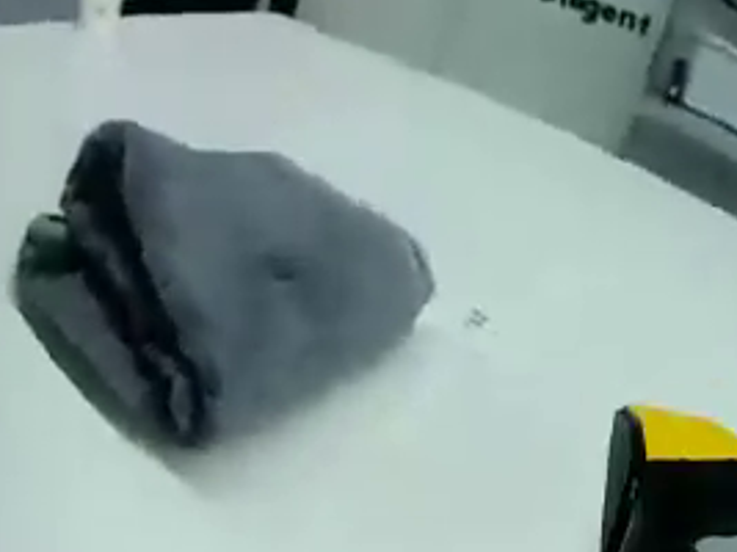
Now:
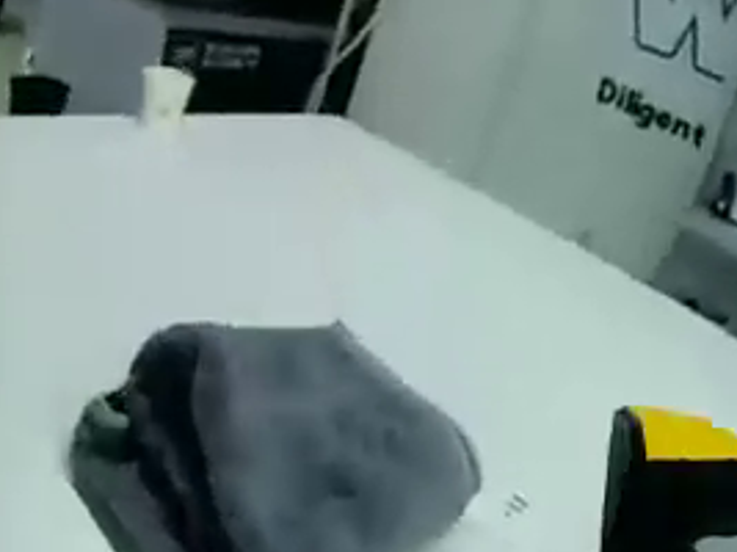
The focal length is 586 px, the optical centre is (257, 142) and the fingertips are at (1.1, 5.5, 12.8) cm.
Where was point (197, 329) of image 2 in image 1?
[123, 126]
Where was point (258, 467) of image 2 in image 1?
[189, 244]
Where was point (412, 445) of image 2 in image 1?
[358, 247]
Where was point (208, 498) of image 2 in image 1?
[146, 281]
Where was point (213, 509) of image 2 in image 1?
[152, 290]
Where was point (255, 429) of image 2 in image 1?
[189, 213]
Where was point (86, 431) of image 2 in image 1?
[30, 250]
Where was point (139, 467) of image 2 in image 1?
[83, 275]
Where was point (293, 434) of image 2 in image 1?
[229, 224]
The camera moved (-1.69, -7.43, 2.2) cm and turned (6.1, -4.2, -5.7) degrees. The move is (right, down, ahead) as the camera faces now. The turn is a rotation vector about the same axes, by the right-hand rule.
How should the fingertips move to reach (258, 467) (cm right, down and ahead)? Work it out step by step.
In image 1: (189, 244)
Lens distortion: too large to triangulate
Estimated depth: about 23.2 cm
Right of the camera: about 0.0 cm
Down from the camera: about 14.5 cm
Offset = (right, down, depth) - fingertips = (0.0, 14.5, 23.2) - (1.1, 5.5, 12.8) = (-1.1, 9.0, 10.4) cm
Between the fingers? no
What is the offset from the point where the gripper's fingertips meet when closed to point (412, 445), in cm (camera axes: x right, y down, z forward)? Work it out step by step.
In image 1: (358, 247)
Lens distortion: too large to triangulate
Estimated depth: about 27.7 cm
Right of the camera: about 8.3 cm
Down from the camera: about 16.3 cm
Offset = (right, down, depth) - fingertips = (8.3, 16.3, 27.7) - (1.1, 5.5, 12.8) = (7.2, 10.8, 14.9) cm
Between the fingers? no
